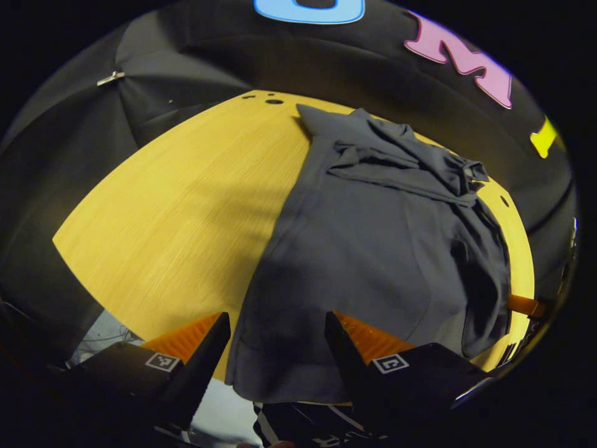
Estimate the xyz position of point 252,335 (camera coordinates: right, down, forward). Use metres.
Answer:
(-0.039, 0.113, 0.150)

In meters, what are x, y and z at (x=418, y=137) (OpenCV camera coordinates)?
(0.379, -0.300, 0.479)

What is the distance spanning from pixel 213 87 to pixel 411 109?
0.66 metres

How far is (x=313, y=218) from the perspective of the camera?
0.24 metres

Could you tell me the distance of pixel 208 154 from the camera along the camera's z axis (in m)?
0.29

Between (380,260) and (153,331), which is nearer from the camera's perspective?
(153,331)

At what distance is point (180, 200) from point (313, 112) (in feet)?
1.06

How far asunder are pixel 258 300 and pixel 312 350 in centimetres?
7.5

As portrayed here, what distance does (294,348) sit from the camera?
14.6 cm

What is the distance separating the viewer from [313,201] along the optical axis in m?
0.25

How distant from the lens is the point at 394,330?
0.530ft

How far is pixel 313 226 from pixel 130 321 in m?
0.24

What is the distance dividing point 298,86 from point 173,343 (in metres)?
0.71

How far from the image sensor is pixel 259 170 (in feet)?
0.92

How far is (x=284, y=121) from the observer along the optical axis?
1.313 ft

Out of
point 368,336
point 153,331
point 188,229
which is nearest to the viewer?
point 368,336

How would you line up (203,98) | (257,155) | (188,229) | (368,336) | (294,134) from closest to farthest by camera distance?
(368,336) → (188,229) → (257,155) → (294,134) → (203,98)

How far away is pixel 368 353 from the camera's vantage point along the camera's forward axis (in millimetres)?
79

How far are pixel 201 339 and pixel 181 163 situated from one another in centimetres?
29.0

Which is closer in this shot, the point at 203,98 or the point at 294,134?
the point at 294,134

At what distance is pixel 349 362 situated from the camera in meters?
0.08

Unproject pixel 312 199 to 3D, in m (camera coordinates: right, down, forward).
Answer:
(0.018, -0.036, 0.253)

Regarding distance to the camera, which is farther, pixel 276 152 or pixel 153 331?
pixel 276 152
